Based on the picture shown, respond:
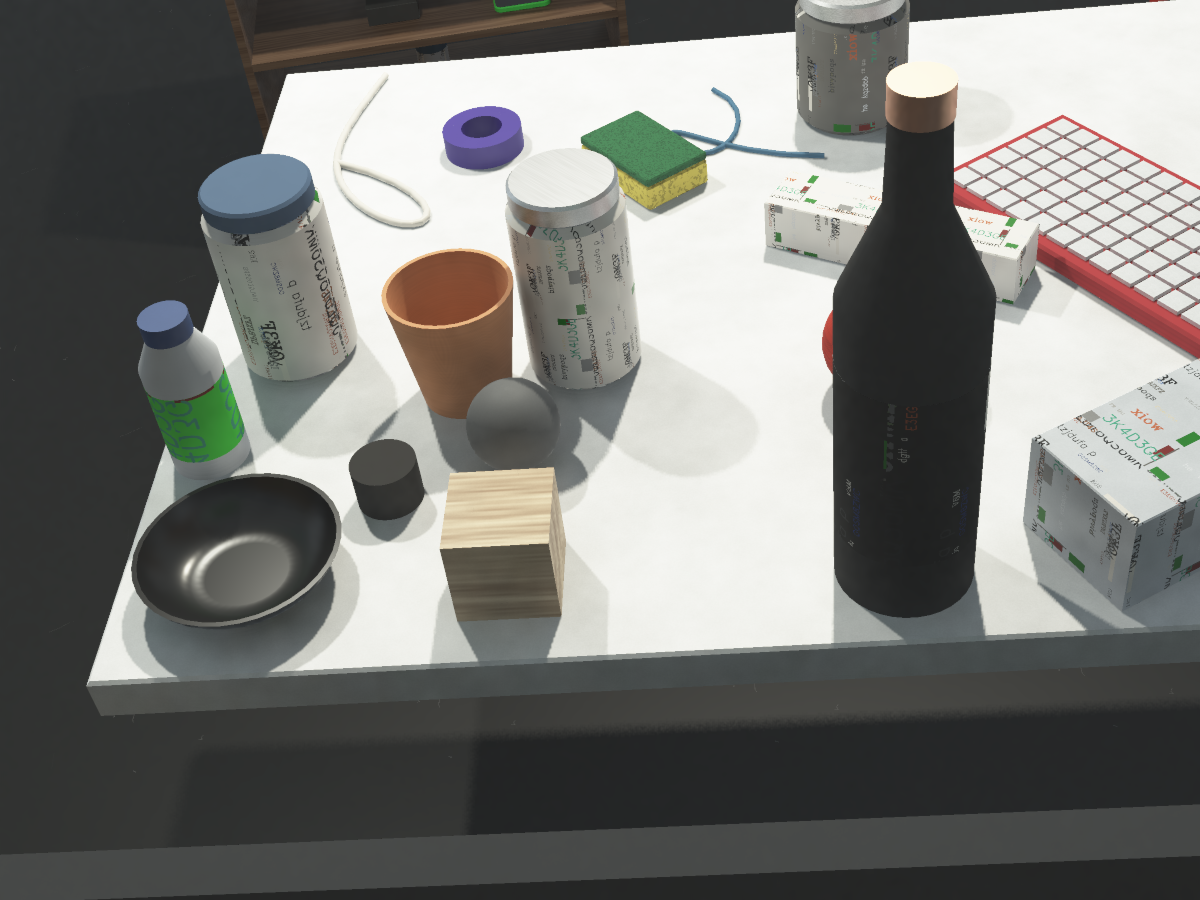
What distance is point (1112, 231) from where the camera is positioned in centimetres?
105.1

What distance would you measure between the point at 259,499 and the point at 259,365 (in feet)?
0.424

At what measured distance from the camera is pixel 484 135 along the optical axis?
125.2 centimetres

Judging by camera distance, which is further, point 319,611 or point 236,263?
point 236,263

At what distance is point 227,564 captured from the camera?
0.924m

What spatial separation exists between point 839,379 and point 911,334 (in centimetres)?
5.8

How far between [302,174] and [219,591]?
0.871 feet

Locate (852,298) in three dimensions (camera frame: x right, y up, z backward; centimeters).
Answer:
(11.7, 7.0, -73.5)

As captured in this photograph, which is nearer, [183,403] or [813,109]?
[183,403]

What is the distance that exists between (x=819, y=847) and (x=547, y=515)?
0.339m

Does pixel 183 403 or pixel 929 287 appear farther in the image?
pixel 183 403

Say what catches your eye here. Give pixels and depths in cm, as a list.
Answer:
- jar (278,266): 98.2 cm

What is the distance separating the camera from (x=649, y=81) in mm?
1291

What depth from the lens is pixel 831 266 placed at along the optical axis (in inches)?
42.62

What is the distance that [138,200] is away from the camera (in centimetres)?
250.8

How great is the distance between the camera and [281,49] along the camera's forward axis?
2.160 meters

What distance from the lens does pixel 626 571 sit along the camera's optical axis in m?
0.893

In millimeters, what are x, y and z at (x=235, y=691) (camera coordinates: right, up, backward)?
(-201, -133, -874)
